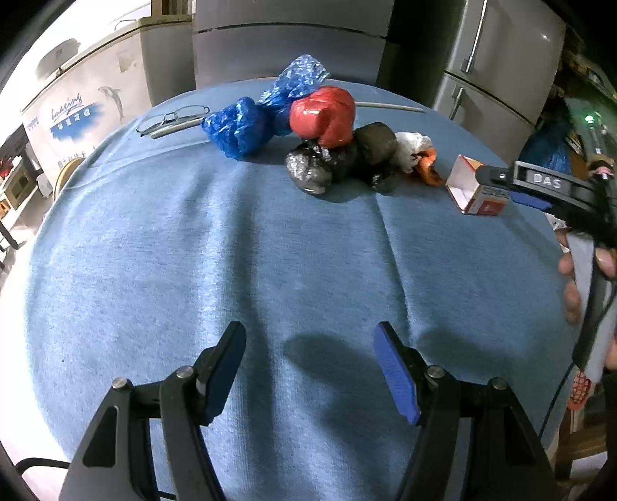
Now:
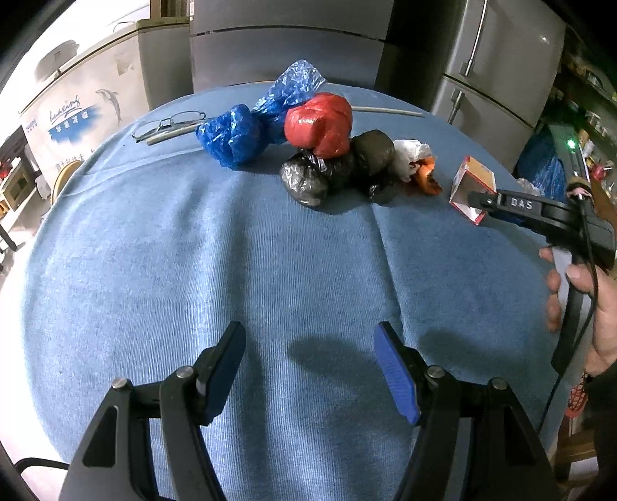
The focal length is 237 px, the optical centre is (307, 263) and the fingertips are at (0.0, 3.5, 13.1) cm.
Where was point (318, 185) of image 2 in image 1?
[322, 173]
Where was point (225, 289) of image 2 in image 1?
[232, 271]
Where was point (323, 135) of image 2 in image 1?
[327, 125]
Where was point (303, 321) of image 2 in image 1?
[308, 301]
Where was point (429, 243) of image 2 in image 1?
[431, 230]
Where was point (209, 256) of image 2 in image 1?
[216, 241]
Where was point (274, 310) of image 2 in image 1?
[280, 292]
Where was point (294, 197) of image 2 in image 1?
[299, 186]
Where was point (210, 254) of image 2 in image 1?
[216, 239]
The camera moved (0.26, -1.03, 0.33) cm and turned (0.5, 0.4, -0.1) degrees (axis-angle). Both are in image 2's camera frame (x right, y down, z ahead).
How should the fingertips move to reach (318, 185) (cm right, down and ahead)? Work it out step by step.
Same point in image 1: (322, 173)
Lens distortion: too large to triangulate
Depth by eye ≈ 19.2 cm
Right of the camera ≈ 0.9 cm
Down from the camera ≈ -6.6 cm
Offset = (right, down, depth) - fingertips = (0.9, -6.6, 19.2) - (0.0, 3.5, 13.1) = (0.9, -10.1, 6.1) cm
Between the fingers? no
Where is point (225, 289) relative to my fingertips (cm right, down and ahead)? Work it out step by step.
Same point in image 1: (232, 271)
Lens distortion: small
With the camera's turn undone = (232, 271) rotated by (-0.5, -0.4, 0.1) degrees = (230, 273)
Parallax in y = 273 - 289 = -16 px
Pixels from centre = 273 - 263 = 10 px
Depth = (focal length × move down - pixels from centre × move ahead) / parallax = (237 × (-1.03) - 10 × 0.33) / (-16) = (-244.11 - 3.3) / (-16) = -247.41 / (-16) = 15.5 cm
Right of the camera ≈ -5.6 cm
Down from the camera ≈ 1.7 cm
Offset = (right, down, depth) - fingertips = (-5.6, 1.7, 15.5) - (0.0, 3.5, 13.1) = (-5.6, -1.8, 2.4) cm
Between the fingers? no
